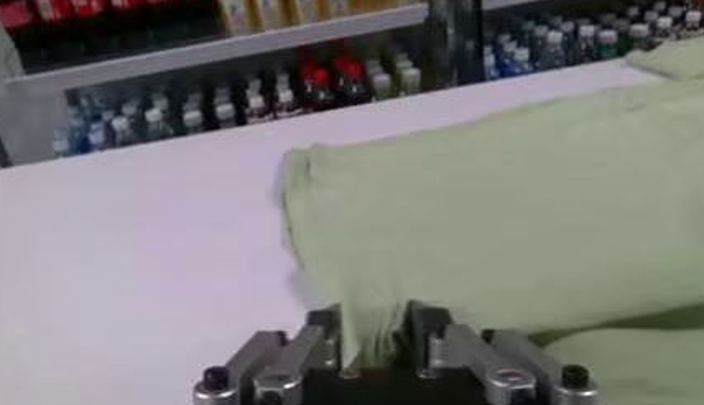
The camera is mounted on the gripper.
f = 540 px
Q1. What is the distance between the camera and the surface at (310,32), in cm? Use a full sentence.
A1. The surface at (310,32) appears at a camera distance of 112.4 centimetres.

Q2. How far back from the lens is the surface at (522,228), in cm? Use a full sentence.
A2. The surface at (522,228) lies at roughly 32.2 centimetres from the camera.

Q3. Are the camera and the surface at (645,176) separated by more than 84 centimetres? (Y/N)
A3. N

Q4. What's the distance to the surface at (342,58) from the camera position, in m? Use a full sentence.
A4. The surface at (342,58) lies at roughly 1.271 metres from the camera.

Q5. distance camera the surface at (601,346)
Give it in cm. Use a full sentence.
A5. The distance from the camera to the surface at (601,346) is 26.3 centimetres.

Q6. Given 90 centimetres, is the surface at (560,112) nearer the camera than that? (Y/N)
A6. Y

